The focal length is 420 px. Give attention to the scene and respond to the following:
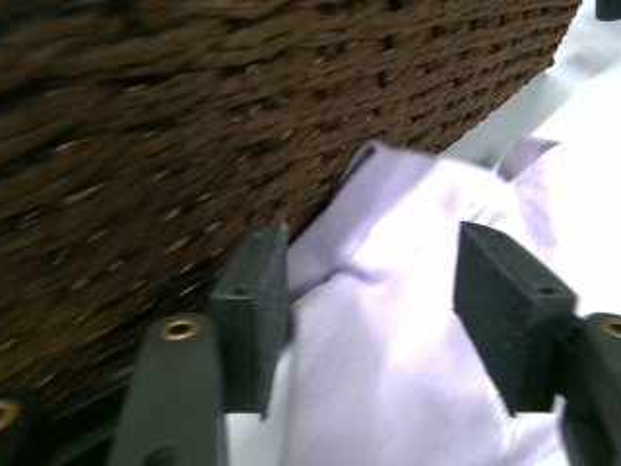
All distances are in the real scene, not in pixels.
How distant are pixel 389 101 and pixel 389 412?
10.7cm

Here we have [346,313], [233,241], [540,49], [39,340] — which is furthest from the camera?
[540,49]

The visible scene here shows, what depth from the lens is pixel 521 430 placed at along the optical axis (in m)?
0.13

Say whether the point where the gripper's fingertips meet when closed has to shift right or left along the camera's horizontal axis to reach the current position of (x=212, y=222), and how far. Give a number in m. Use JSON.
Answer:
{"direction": "left", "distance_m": 0.042}

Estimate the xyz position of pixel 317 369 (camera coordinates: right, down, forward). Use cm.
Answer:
(0.2, 4.8, 14.8)

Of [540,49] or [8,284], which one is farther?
[540,49]

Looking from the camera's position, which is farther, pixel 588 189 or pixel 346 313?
pixel 588 189

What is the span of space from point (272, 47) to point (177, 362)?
0.07 meters

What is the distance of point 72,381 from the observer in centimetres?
11.3

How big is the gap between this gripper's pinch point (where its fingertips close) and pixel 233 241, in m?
0.04

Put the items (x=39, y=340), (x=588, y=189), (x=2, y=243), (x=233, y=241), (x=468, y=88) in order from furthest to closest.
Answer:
(x=588, y=189) → (x=468, y=88) → (x=233, y=241) → (x=39, y=340) → (x=2, y=243)

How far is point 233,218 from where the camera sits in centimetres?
12.5

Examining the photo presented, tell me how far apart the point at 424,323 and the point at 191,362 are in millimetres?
116

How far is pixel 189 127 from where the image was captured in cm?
9.2

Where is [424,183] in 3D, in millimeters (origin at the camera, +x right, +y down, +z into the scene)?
(51, -22, 186)

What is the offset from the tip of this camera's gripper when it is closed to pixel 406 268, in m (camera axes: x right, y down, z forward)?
(0.025, 0.007, 0.058)

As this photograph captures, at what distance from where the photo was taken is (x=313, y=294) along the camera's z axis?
162 mm

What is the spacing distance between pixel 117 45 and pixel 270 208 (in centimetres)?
7.2

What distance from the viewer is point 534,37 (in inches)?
8.42

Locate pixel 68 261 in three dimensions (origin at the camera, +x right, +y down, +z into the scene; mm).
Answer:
(-52, 6, 93)

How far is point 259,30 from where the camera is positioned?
0.290 ft

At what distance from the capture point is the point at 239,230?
131 mm

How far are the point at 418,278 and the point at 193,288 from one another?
90mm

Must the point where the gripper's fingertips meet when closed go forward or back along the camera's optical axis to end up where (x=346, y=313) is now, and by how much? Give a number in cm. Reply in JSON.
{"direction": "forward", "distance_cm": 4.6}

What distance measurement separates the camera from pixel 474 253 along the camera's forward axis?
0.09 m

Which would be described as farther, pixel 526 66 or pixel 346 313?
pixel 526 66
